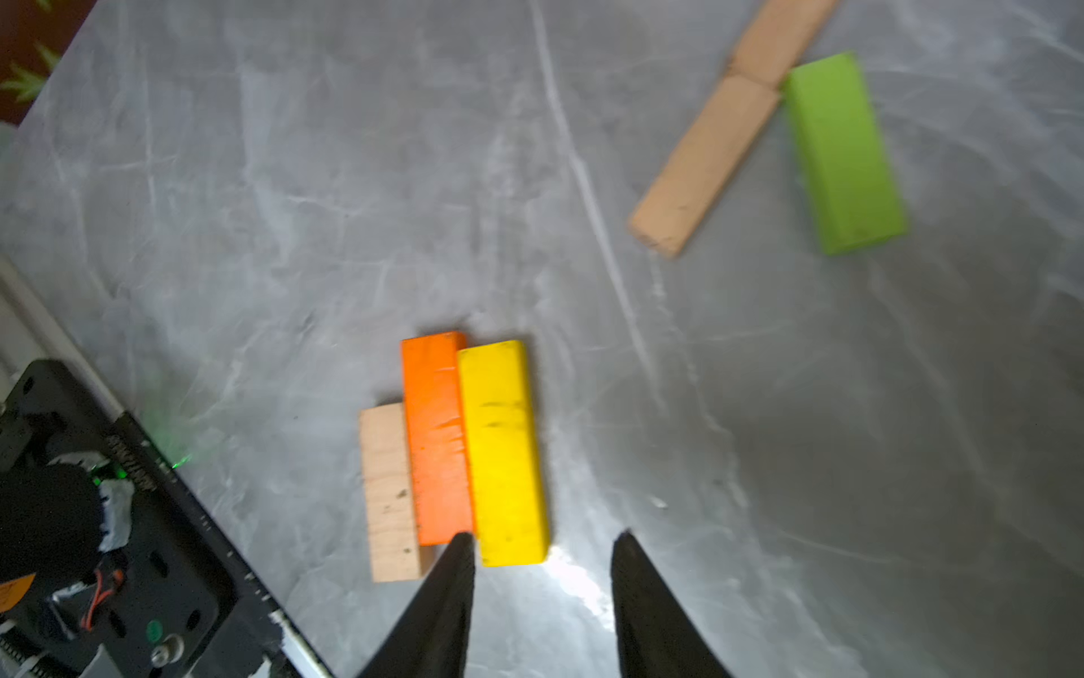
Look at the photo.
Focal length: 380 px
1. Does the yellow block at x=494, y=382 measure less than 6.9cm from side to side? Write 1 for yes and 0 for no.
1
